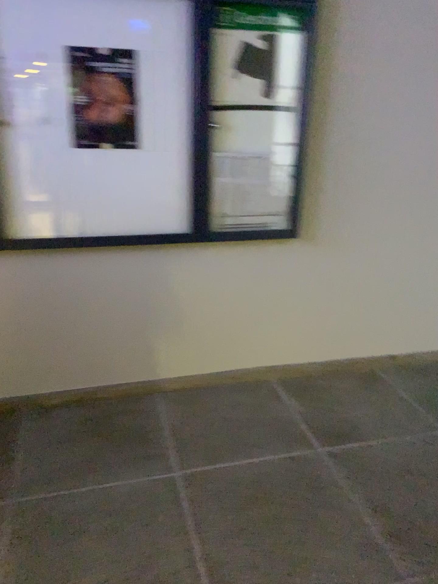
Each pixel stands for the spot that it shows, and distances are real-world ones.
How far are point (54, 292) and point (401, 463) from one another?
6.00 feet

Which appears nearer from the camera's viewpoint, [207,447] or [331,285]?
[207,447]

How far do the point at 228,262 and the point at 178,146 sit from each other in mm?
667

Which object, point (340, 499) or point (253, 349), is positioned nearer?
point (340, 499)

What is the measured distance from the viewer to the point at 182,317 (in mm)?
2639

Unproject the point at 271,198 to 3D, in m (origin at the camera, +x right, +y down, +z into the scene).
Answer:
(0.28, -0.45, 2.51)

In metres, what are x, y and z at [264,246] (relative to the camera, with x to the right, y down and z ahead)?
(0.25, -0.21, 2.62)

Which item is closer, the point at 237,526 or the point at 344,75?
the point at 237,526

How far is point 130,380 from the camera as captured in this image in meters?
2.68

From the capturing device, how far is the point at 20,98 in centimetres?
207

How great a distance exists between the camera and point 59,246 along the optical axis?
2301 millimetres

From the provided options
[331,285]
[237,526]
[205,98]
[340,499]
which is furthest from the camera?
[331,285]

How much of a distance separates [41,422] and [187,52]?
1898mm

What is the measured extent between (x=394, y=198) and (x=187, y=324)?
1.37 m

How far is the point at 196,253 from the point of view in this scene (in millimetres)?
2535

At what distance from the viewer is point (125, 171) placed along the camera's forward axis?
90.3 inches

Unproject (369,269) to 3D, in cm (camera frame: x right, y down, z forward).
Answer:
(90, -10, 285)

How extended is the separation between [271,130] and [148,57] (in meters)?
0.67

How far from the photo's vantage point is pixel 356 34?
2.37 metres

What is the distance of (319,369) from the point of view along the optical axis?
9.66 ft

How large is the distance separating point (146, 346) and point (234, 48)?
1.56m

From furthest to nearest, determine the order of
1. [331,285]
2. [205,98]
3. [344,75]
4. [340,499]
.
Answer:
[331,285] → [344,75] → [205,98] → [340,499]

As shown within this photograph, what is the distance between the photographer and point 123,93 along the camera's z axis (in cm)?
217
